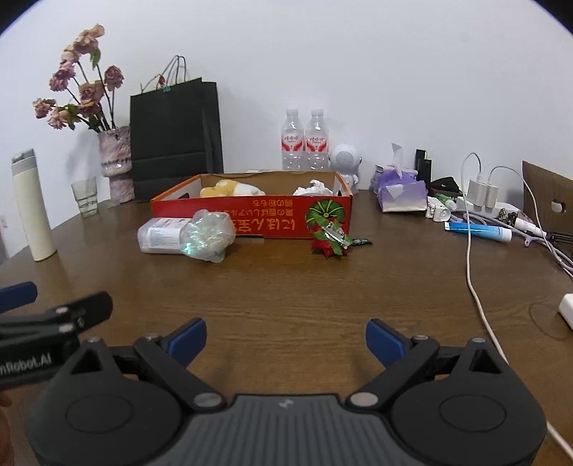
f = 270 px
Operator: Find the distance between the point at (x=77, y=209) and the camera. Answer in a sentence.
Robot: I'd say 86.7cm.
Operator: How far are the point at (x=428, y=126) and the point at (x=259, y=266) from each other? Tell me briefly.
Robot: Best guess: 66.5cm.
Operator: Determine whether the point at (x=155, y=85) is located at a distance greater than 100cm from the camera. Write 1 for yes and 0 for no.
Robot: 0
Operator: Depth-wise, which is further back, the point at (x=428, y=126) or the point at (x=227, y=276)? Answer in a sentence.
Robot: The point at (x=428, y=126) is the more distant one.
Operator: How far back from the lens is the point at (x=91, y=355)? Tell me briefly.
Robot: Somewhere near 6.8cm.
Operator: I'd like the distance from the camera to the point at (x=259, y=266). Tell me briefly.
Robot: Somewhere near 35.0cm.
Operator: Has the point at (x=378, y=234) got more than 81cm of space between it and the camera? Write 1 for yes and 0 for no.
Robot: 0
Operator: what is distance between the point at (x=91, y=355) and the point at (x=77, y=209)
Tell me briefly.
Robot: About 117.8cm.
